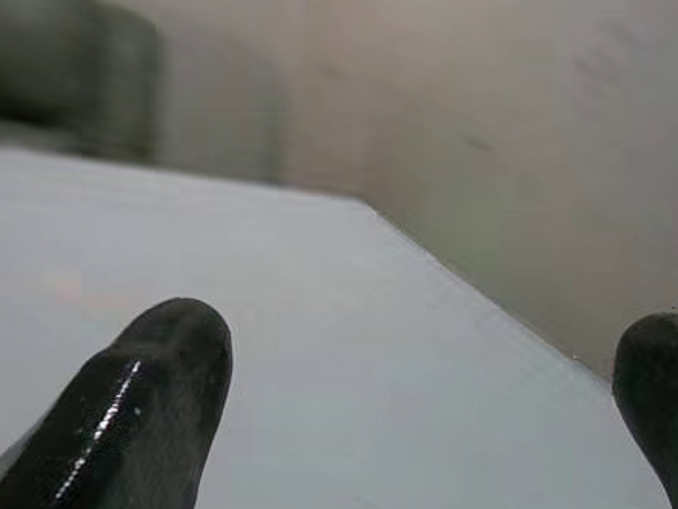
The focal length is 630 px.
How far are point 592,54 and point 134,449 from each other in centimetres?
88.6

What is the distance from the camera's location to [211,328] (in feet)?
0.315

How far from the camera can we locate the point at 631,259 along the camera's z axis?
756mm

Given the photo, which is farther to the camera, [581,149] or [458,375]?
[581,149]

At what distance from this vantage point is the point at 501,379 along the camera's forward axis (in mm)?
425

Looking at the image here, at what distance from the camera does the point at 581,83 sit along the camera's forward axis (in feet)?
2.713

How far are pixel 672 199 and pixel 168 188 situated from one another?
61.1cm

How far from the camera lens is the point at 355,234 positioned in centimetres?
73.0

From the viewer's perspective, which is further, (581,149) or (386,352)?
(581,149)

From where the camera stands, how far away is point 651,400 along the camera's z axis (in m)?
0.087

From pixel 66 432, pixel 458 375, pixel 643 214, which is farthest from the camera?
pixel 643 214

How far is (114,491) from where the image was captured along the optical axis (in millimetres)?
61

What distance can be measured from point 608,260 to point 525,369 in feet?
1.274

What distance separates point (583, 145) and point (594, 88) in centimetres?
7.7

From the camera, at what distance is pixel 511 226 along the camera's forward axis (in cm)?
89.3

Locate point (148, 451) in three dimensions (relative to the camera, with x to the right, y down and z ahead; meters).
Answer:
(-0.021, 0.022, 0.069)

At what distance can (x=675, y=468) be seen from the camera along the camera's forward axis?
0.080 metres

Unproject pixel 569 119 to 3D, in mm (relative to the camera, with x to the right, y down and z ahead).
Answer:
(314, -182, 833)

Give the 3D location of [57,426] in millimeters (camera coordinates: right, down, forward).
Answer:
(-29, 18, 65)

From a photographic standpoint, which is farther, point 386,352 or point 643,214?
point 643,214

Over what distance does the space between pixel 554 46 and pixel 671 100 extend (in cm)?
18.4

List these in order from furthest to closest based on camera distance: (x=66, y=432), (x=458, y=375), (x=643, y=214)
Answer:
(x=643, y=214) → (x=458, y=375) → (x=66, y=432)
